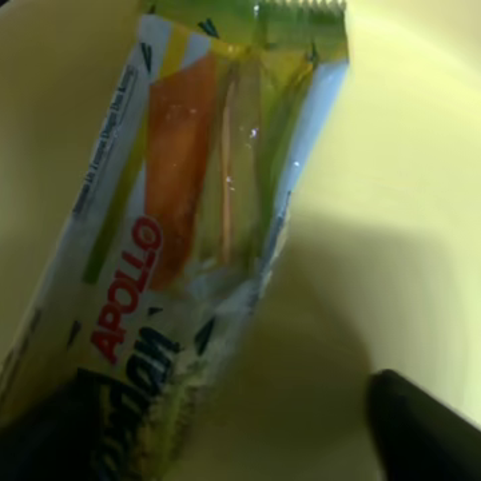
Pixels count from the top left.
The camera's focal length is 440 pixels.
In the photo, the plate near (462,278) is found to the right of the gripper.
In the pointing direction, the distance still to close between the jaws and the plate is 17 mm.
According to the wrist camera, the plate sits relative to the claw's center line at 20 mm up.
